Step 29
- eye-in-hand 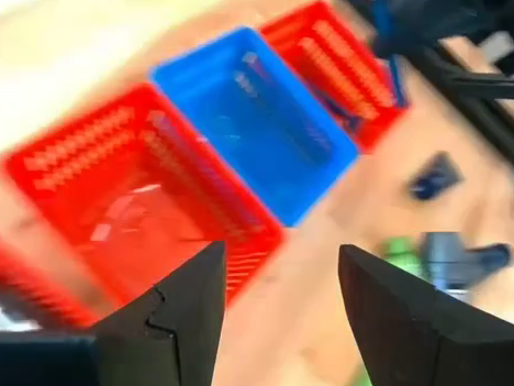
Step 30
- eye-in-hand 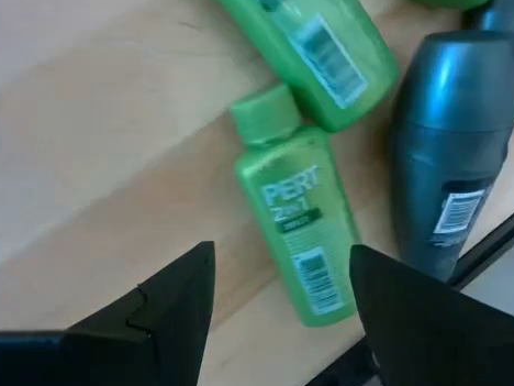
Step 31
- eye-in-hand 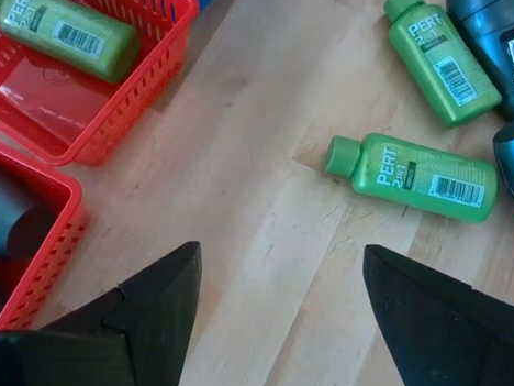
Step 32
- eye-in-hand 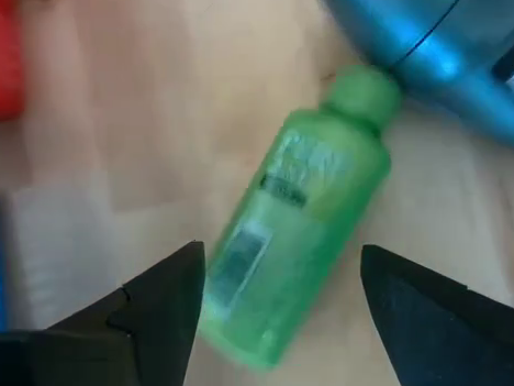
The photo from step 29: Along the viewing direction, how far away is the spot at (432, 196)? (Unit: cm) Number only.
45.4
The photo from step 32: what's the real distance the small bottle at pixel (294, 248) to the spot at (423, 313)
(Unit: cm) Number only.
5.4
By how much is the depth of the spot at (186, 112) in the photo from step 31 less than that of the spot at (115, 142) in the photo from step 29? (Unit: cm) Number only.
5.5
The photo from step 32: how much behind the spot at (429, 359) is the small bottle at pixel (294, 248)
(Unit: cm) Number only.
5.1
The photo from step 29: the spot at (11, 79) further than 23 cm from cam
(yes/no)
Yes.
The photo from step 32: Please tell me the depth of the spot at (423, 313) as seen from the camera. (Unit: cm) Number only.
7.5
